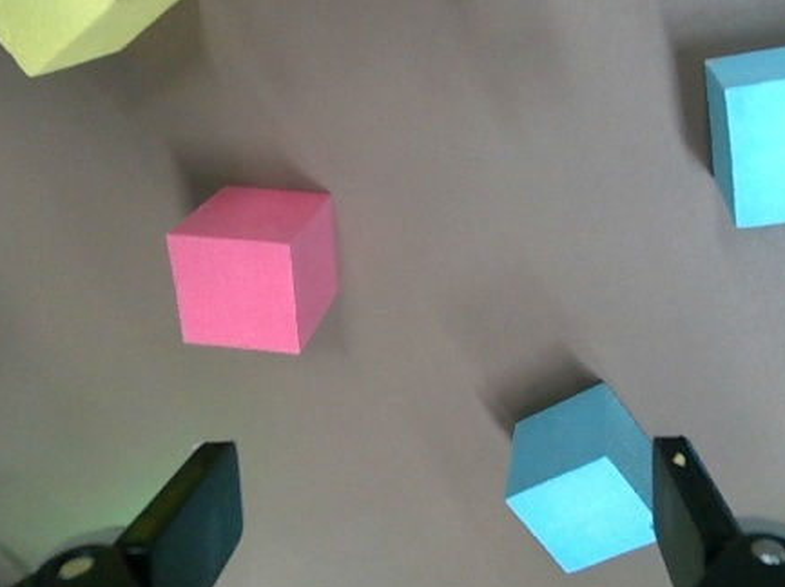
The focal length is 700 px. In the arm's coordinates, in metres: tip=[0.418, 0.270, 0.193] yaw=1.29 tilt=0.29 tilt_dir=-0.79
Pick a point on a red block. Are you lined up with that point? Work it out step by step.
Red block: at (256, 269)
Spot straight below the gripper: (524, 168)
Gap right in the image: about -0.117 m
Gap up in the image: about -0.033 m
Image right, in the arm's axes = (cos(yaw), sin(yaw)) = (cos(1.29), sin(1.29)) = (0.277, 0.961)
Image up, in the arm's axes = (-sin(yaw), cos(yaw)) = (-0.961, 0.277)
Move = gap right * image right + gap up * image up = -0.117 * (0.277, 0.961) + (-0.033) * (-0.961, 0.277) = (-0.001, -0.122) m
New position = tip + move = (0.418, 0.270) + (-0.001, -0.122) = (0.417, 0.148) m
Length of the move = sqrt((-0.001)^2 + (-0.122)^2) = 0.122 m
Lined up (within 0.02 m)? 0.122 >= 0.02, so no
